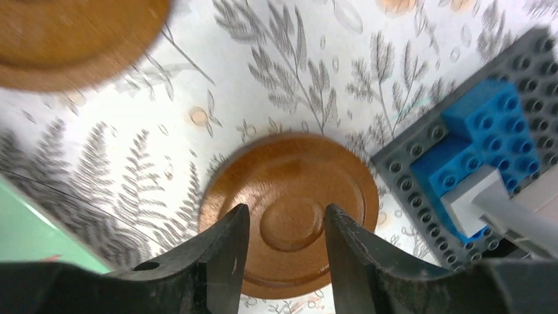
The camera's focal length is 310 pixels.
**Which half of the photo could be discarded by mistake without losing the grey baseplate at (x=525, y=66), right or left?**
left

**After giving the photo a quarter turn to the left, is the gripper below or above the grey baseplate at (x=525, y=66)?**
below

